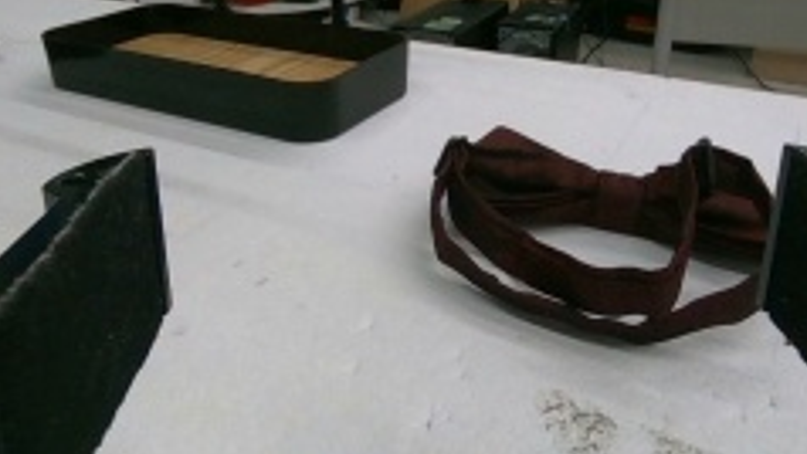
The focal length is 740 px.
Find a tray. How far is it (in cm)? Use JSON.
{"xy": [150, 66], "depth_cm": 37.6}
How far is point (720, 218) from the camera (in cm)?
24.6
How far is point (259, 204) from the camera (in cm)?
28.9
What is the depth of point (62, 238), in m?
0.072
